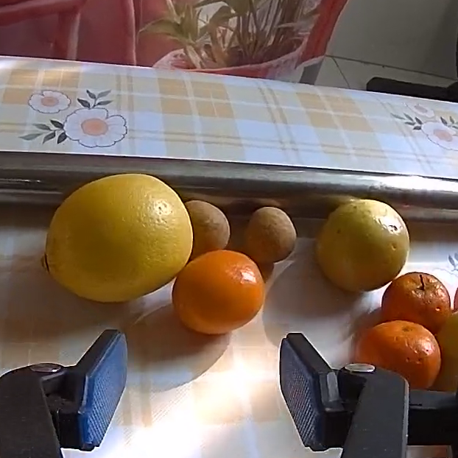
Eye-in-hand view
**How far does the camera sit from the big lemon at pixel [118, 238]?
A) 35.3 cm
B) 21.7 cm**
B)

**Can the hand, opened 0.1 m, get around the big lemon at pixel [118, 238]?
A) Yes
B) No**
A)

